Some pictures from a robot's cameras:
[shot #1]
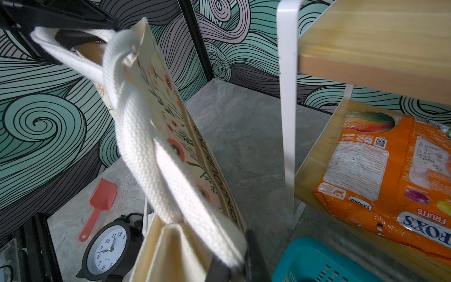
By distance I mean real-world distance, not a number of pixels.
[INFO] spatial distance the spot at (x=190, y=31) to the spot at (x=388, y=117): 692 mm
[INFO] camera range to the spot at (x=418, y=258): 150 mm
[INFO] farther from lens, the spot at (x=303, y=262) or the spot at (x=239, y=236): the spot at (x=303, y=262)
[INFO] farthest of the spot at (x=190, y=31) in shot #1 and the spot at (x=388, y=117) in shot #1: the spot at (x=190, y=31) in shot #1
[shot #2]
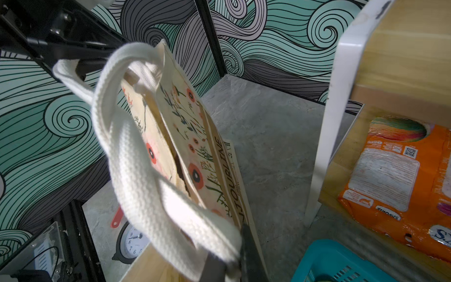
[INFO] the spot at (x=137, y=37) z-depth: 526 mm
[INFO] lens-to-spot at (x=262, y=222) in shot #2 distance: 372 mm
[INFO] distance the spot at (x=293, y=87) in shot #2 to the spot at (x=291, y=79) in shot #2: 28 mm
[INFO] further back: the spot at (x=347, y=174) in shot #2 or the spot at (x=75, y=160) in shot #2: the spot at (x=75, y=160) in shot #2
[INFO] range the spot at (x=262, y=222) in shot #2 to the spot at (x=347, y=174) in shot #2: 215 mm
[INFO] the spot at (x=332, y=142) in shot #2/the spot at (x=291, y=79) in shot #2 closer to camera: the spot at (x=332, y=142) in shot #2
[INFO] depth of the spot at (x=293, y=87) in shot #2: 576 mm
